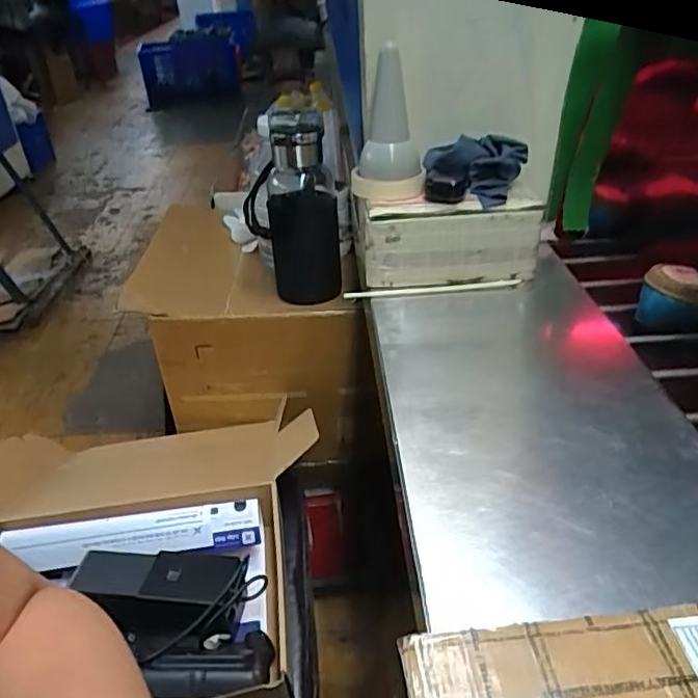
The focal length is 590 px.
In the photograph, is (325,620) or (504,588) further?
(325,620)

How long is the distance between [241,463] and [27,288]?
78.78 inches

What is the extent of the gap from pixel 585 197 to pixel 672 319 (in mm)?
255

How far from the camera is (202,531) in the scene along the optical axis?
1.961ft

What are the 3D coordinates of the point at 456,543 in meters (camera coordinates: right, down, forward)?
(0.070, 0.126, 0.383)

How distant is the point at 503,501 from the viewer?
1.353 feet

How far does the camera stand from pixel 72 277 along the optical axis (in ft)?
8.510

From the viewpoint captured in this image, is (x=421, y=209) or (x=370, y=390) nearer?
(x=421, y=209)

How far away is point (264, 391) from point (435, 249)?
35.9cm

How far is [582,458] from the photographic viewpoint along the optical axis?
0.441m

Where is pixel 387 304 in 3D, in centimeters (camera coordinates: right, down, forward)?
(4.5, -5.0, 67.6)

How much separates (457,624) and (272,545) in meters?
0.343

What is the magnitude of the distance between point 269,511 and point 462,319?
1.018ft

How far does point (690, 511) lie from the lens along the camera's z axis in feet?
1.315

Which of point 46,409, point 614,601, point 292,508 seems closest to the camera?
point 614,601

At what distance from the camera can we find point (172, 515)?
1.978 ft

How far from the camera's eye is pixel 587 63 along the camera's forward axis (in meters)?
0.688

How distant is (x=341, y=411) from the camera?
35.67 inches

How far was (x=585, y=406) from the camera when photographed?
492 millimetres

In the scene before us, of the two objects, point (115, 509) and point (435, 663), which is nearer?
point (435, 663)

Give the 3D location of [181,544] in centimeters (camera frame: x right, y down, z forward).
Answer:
(-16.9, 19.7, 59.6)

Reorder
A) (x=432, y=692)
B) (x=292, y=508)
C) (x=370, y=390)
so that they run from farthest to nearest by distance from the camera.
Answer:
(x=370, y=390), (x=292, y=508), (x=432, y=692)

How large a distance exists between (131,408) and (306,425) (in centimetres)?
129.5
